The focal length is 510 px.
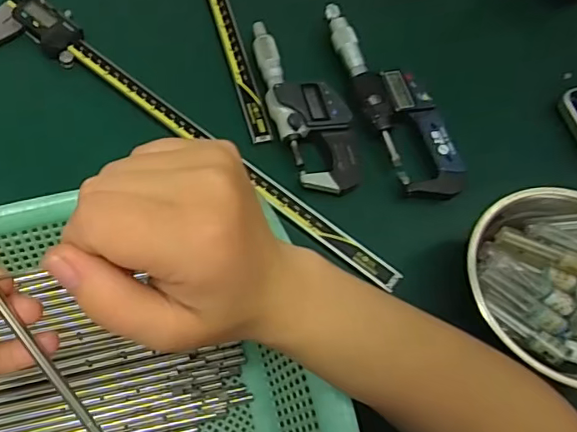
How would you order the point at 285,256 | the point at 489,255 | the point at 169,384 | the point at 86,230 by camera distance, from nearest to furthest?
the point at 86,230 < the point at 285,256 < the point at 169,384 < the point at 489,255

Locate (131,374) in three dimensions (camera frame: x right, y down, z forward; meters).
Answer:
(-0.094, 0.095, 0.289)

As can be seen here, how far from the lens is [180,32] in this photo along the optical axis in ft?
1.441

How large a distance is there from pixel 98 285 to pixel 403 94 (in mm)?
334

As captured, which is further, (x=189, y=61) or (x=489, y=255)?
(x=189, y=61)

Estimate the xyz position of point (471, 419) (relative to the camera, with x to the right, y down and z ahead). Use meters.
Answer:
(0.080, 0.094, 0.255)

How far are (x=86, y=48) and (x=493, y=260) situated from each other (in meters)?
0.340

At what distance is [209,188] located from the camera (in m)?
0.168

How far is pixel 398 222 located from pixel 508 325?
10.0cm

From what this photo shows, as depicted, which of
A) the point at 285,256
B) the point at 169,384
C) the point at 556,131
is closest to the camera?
the point at 285,256

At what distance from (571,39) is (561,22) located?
0.065 ft

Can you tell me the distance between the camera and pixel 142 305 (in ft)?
0.550

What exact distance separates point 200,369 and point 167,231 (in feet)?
0.580

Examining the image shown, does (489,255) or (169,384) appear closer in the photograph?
(169,384)

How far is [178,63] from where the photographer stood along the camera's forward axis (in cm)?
42.8

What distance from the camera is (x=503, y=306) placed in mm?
368

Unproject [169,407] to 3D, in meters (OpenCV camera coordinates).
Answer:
(-0.071, 0.115, 0.292)

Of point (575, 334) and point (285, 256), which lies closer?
point (285, 256)

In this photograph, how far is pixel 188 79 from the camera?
16.71 inches

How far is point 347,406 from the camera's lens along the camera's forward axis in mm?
255

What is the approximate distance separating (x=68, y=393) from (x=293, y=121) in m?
0.264

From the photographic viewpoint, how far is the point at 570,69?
0.512m

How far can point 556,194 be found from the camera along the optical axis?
401mm
